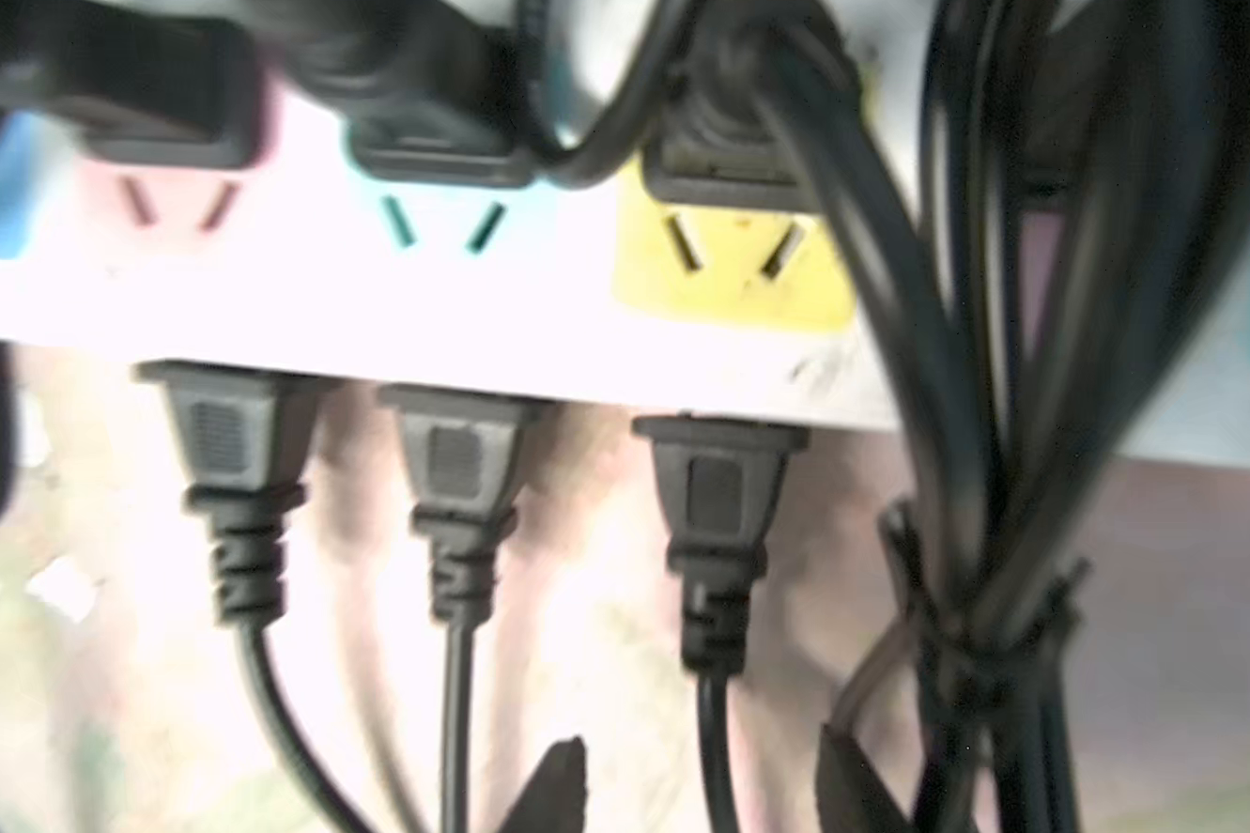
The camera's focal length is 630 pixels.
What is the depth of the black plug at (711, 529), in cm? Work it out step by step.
Physical span ≈ 4.0 cm
Edge pixels: (698, 674), (722, 420)
Span in pixels = sqrt((722 - 698)^2 + (674 - 420)^2) = 255 px
Depth = focal length * physical span / span in pixels = 630 * 4.0 / 255 = 9.9 cm
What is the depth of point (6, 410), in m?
0.14
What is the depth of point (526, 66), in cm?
8.8
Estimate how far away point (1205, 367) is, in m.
0.09
